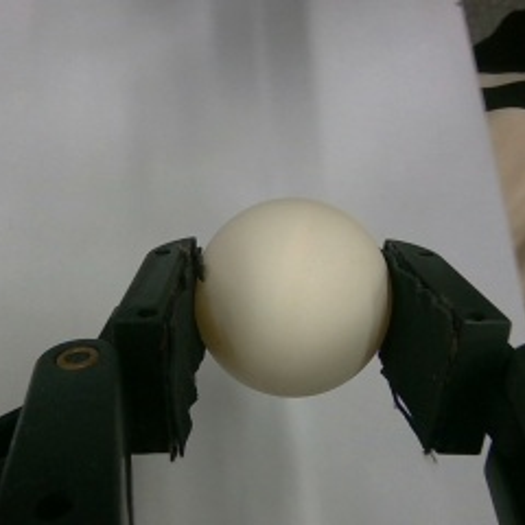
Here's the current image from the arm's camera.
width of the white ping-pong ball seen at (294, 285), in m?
About 0.03 metres.
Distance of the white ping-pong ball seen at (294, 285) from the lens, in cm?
About 7 centimetres.
